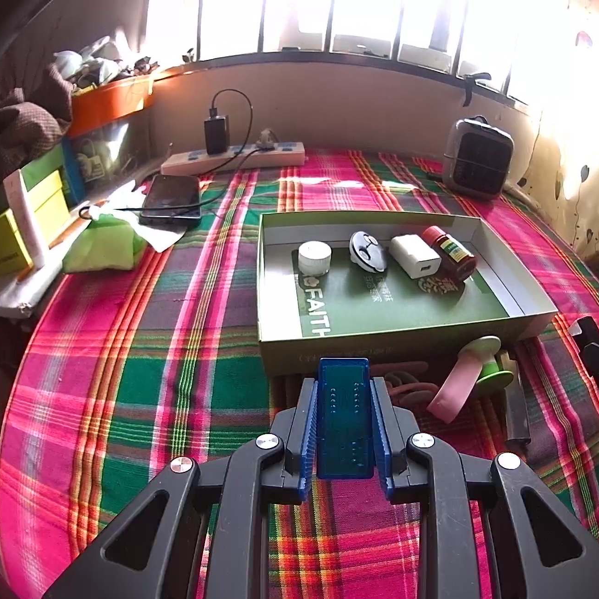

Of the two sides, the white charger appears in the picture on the right.
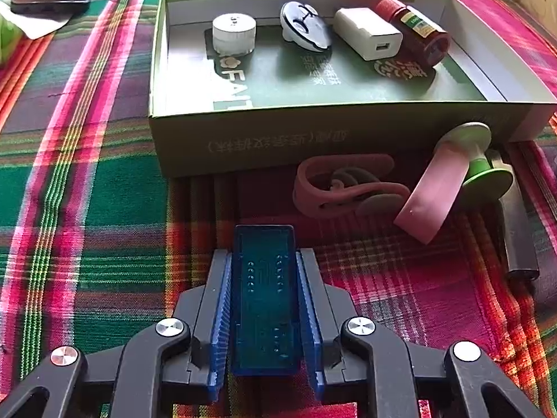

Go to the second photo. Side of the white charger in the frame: right.
